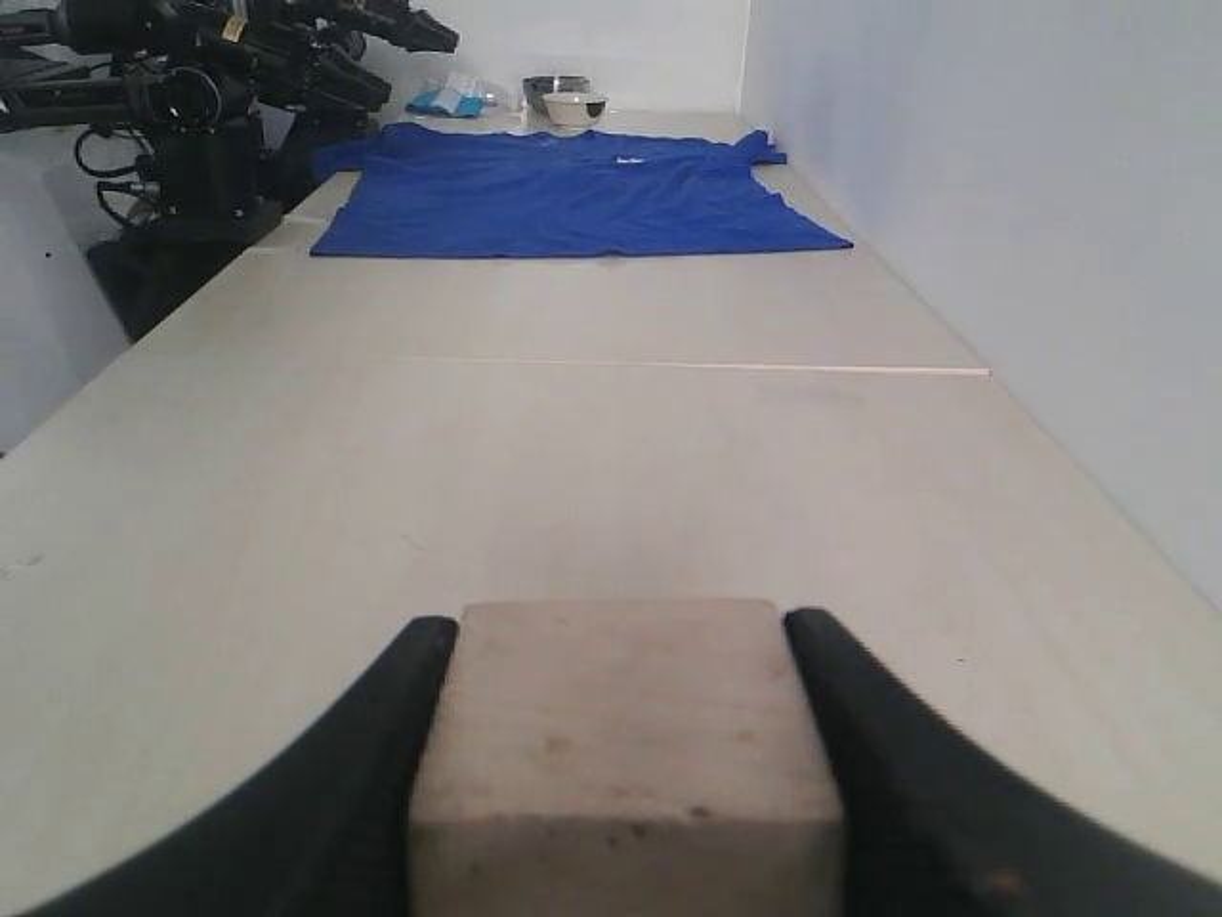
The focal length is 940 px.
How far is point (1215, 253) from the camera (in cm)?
51.8
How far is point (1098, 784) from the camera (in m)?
0.401
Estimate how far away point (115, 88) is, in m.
1.004
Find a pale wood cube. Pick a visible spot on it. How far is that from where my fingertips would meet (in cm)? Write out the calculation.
Where the fingertips would meet: pixel (620, 687), depth ≈ 12.0 cm
Pale wood cube: pixel (625, 765), depth ≈ 8.3 cm
Forward = object depth - fingertip depth = 8.3 - 12.0 = -3.7 cm
Right of the fingertips ≈ 0.0 cm
Down from the fingertips ≈ -0.4 cm
Distance = √(forward² + right² + down²) = √((-3.7)² + 0.0² + (-0.4)²) = 3.7 cm
